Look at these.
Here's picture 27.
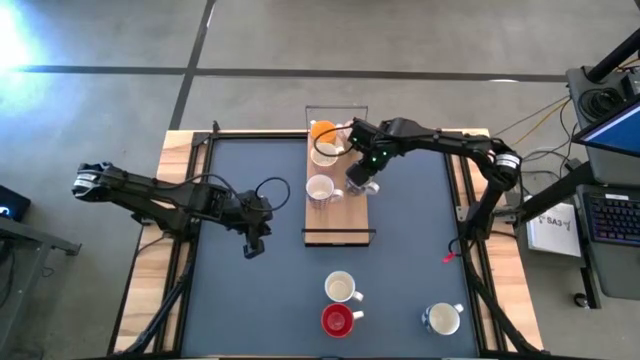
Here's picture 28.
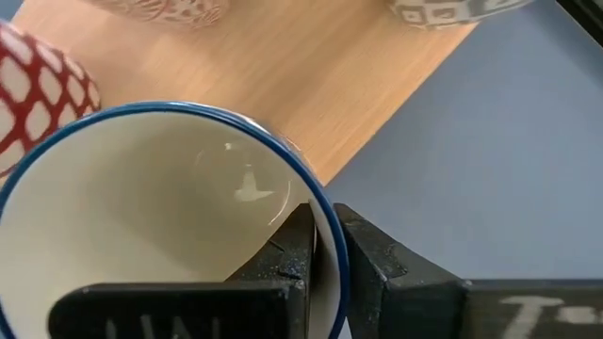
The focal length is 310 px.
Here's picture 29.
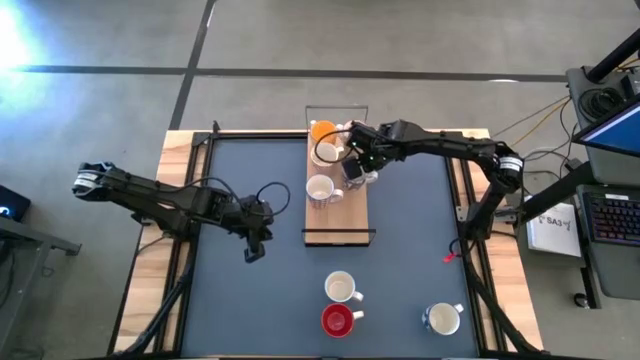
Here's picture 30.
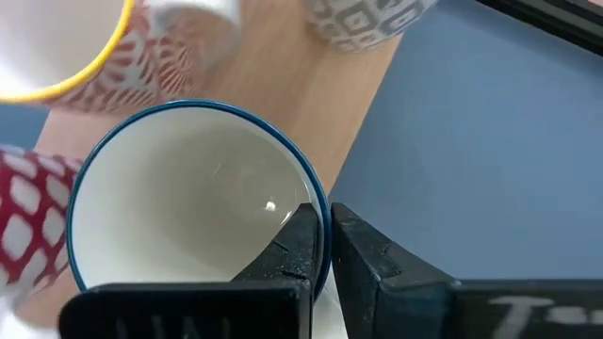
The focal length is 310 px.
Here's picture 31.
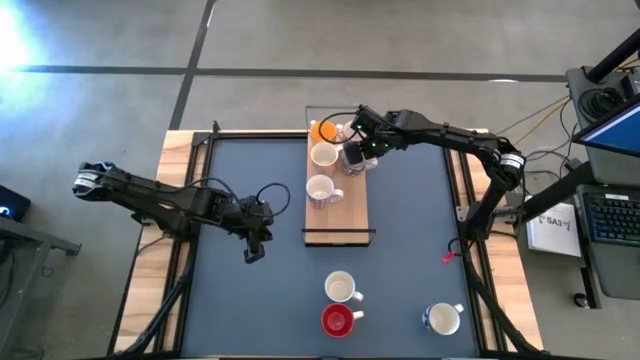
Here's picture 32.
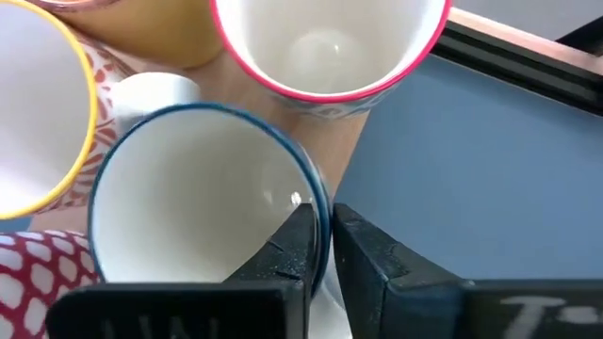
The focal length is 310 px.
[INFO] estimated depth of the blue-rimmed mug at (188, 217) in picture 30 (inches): 5.6
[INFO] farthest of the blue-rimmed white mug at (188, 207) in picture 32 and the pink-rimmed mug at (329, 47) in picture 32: pink-rimmed mug
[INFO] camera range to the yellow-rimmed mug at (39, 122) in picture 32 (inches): 5.9
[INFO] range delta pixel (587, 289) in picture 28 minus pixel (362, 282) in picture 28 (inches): -1.5
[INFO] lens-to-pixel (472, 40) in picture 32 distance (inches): 9.5
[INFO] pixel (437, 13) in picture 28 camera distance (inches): 5.2
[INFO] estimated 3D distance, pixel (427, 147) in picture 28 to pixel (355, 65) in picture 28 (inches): 3.6
